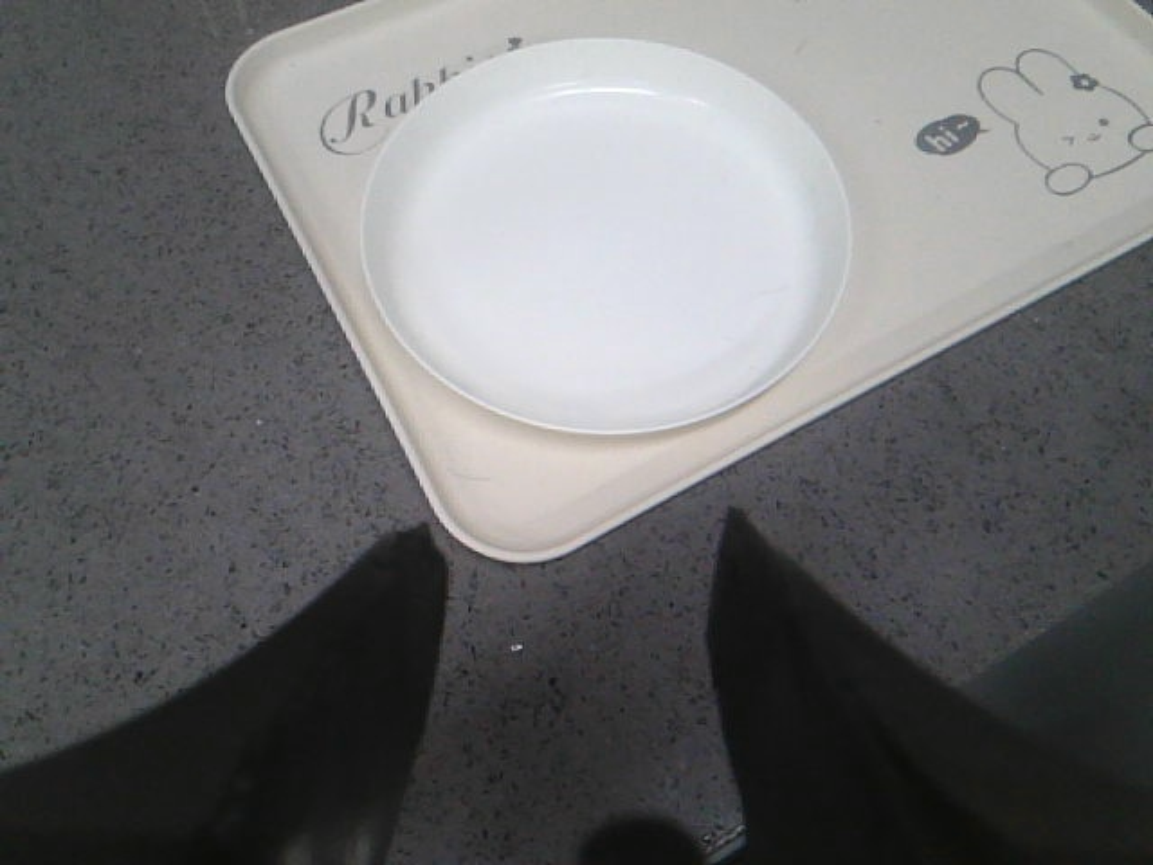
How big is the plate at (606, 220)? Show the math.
Actual size: about 18.4 cm
Opposite edges: (363, 236), (849, 236)
Size in the image = 849 - 363 = 486 px
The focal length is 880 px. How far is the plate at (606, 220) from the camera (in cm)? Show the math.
Distance = focal length * actual size / size in the image = 880 * 18.4 / 486 = 33.3 cm
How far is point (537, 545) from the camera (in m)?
0.296
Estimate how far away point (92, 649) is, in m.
0.282
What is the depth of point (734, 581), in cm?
11.5
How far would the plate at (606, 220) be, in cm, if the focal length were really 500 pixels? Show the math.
Distance = focal length * actual size / size in the image = 500 * 18.4 / 486 = 18.9 cm
